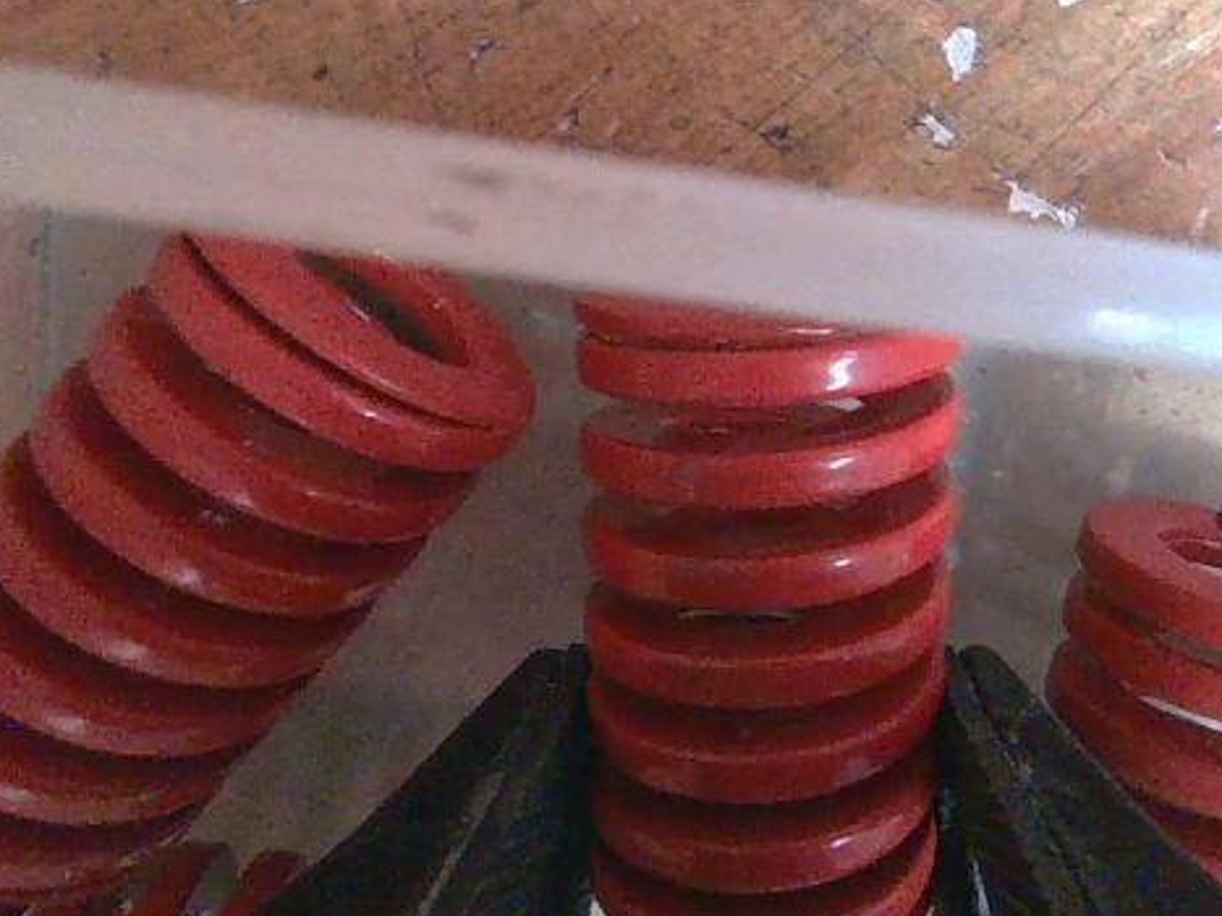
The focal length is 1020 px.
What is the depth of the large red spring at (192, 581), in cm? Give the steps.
Physical size ≈ 2.5 cm
Edge pixels: (21, 438), (306, 676)
Size in pixels = √((306 − 21)² + (676 − 438)²) = 371 px
Depth = focal length × physical size ÷ size in pixels = 1020 × 2.5 ÷ 371 = 6.9 cm
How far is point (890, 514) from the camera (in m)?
0.078
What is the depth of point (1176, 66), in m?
0.095
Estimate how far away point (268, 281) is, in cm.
6.6
